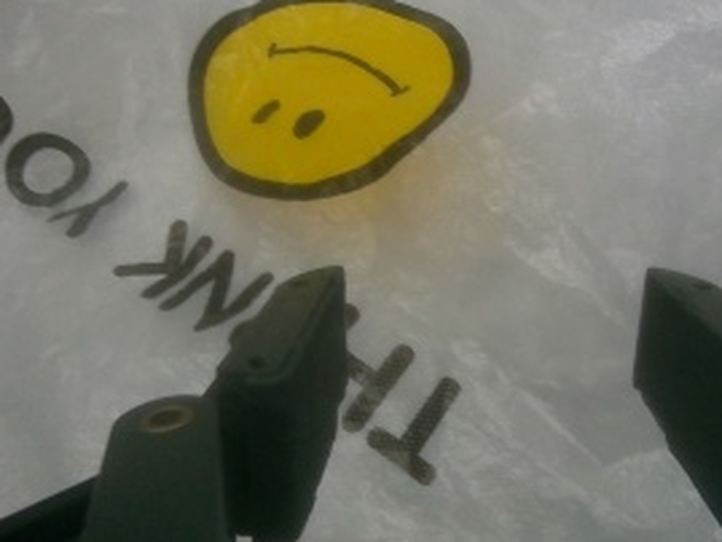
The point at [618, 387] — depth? approximately 16.4 cm
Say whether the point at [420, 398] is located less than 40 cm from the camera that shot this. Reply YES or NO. YES
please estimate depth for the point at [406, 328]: approximately 18.3 cm
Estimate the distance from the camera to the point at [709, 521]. approximately 14.7 cm
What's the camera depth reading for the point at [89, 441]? approximately 18.2 cm
